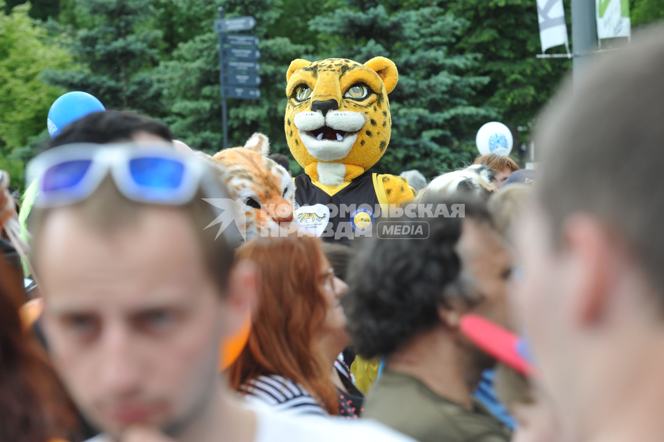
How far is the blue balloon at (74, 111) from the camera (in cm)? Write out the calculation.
Endpoints: (47, 129), (100, 101)
True size ≈ 34.3 cm
Size in the image = √((100 - 47)² + (129 - 101)²) = 60 px
Focal length ≈ 710 px
Depth = focal length × true size / size in the image = 710 × 34.3 / 60 = 405.9 cm
